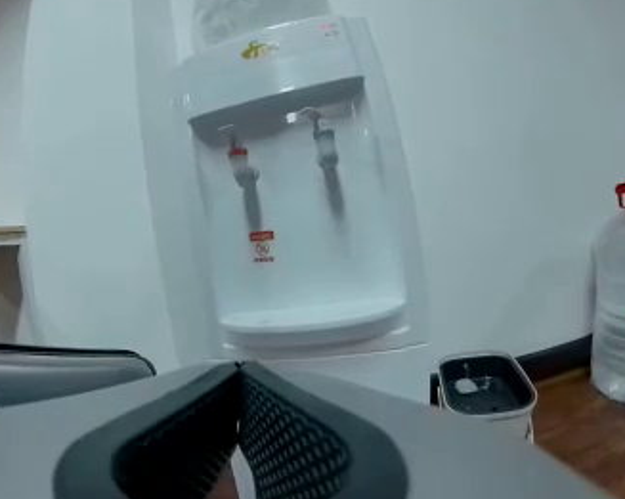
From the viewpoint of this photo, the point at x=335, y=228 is 377mm away.
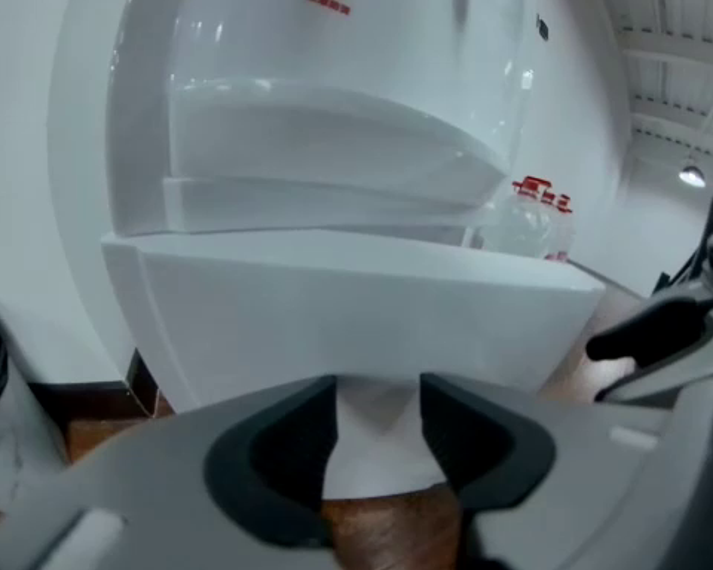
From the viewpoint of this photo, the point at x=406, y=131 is 81mm away.
